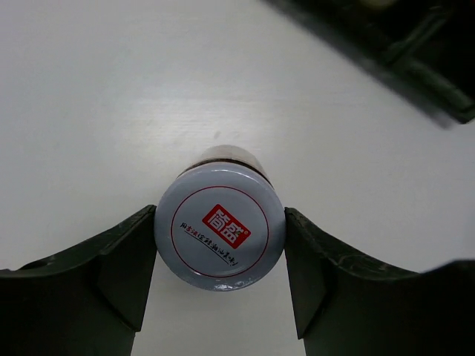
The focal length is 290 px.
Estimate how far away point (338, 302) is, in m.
0.072
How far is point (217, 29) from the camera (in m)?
0.322
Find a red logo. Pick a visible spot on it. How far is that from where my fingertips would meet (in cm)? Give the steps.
Where the fingertips would meet: pixel (221, 213), depth: about 14.9 cm
Red logo: pixel (226, 226), depth: about 12.8 cm
Ahead = object depth - fingertip depth = 12.8 - 14.9 = -2.1 cm
Right of the fingertips: about 0.3 cm
Down from the fingertips: about 0.3 cm
Total distance = sqrt(ahead^2 + right^2 + down^2) = sqrt((-2.1)^2 + 0.3^2 + 0.3^2) = 2.1 cm
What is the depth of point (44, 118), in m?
0.299
